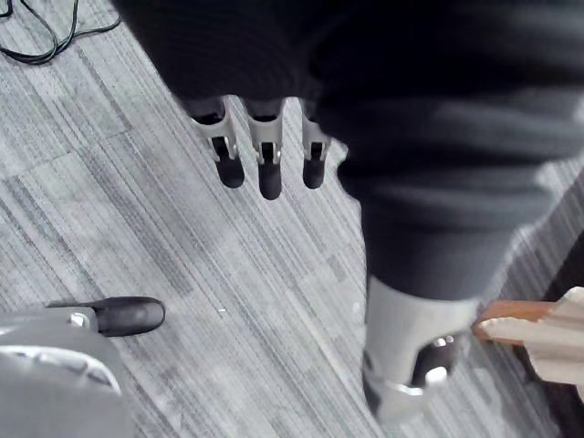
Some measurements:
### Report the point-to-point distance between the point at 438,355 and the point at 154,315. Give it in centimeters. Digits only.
57.9

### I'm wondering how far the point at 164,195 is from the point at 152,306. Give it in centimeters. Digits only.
21.7

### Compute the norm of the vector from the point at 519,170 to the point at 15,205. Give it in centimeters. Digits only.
68.7

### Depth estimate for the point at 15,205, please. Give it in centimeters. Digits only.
47.7

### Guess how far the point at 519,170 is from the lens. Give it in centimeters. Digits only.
4.7

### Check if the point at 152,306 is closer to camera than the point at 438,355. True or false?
false

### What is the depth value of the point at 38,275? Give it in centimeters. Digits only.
48.2

